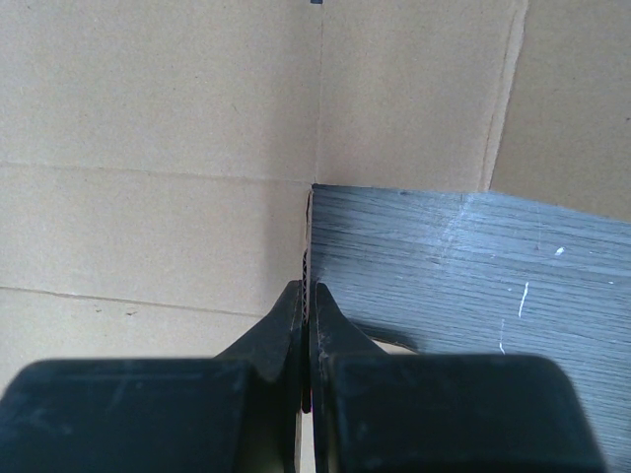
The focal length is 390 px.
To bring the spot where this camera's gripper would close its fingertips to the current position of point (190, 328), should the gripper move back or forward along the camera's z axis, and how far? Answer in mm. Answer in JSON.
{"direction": "forward", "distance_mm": 38}

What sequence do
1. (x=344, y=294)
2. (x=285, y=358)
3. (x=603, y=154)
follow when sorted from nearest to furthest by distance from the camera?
(x=285, y=358)
(x=603, y=154)
(x=344, y=294)

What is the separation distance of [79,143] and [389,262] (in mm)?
137

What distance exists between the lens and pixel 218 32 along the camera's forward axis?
13.6cm

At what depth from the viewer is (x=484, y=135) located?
133mm

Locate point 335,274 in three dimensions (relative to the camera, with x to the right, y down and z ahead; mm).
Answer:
(11, 14, 168)

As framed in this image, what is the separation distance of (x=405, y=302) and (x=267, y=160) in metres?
0.085

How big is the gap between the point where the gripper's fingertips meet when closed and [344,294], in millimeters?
29

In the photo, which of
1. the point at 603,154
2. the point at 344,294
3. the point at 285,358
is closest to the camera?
the point at 285,358

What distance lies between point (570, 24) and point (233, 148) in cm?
12.0

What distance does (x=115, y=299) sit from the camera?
18.6 centimetres

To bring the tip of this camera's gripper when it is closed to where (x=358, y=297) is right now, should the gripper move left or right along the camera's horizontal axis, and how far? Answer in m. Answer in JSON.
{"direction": "right", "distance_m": 0.023}

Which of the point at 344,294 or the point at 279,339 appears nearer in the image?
the point at 279,339

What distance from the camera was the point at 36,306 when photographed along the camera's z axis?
0.193 metres

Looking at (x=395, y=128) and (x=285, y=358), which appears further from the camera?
(x=395, y=128)

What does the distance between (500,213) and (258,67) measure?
10.7cm

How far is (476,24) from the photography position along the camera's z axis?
12.3cm

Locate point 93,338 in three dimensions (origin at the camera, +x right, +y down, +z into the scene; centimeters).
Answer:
(-11.2, 5.0, 19.7)

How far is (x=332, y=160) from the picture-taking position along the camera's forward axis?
14.6 centimetres

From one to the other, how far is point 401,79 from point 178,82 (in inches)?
3.20

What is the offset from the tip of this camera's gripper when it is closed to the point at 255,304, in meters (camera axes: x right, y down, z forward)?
(-0.023, 0.012, 0.029)

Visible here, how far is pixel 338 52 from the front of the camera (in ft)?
0.436

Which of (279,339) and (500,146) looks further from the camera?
(500,146)

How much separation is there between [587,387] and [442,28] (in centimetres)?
17.1

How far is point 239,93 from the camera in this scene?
143 millimetres

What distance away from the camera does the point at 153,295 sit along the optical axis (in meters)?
0.182

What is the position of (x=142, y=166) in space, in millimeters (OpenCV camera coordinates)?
(-69, -31, 158)
